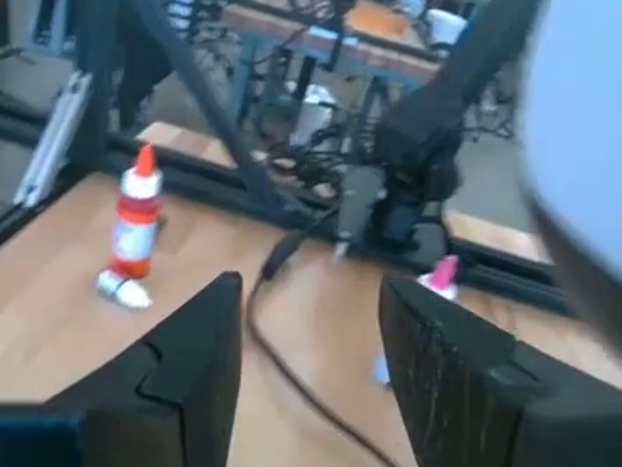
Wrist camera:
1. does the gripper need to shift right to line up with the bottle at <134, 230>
no
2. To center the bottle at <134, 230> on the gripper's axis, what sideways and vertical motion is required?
left: 11.6 cm; down: 10.3 cm
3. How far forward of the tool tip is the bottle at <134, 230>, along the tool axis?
roughly 29.9 cm
